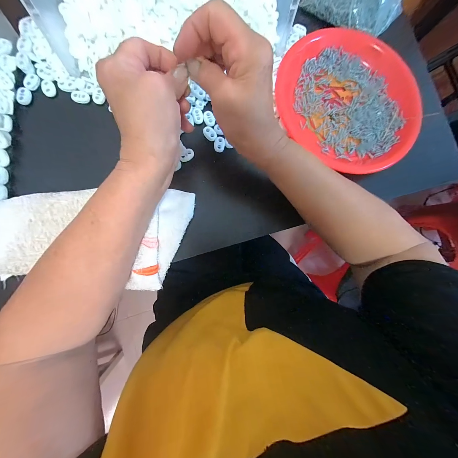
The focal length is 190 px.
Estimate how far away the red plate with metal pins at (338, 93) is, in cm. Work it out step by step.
Endpoints: (274, 101), (421, 101)
Physical size ≈ 23.0 cm
Size in the image = 421 - 274 = 147 px
Distance = focal length * physical size / size in the image = 190 * 23.0 / 147 = 29.7 cm
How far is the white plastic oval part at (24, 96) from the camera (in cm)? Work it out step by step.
Endpoints: (24, 87), (24, 105)
Physical size ≈ 2.5 cm
Size in the image = 105 - 87 = 18 px
Distance = focal length * physical size / size in the image = 190 * 2.5 / 18 = 26.4 cm
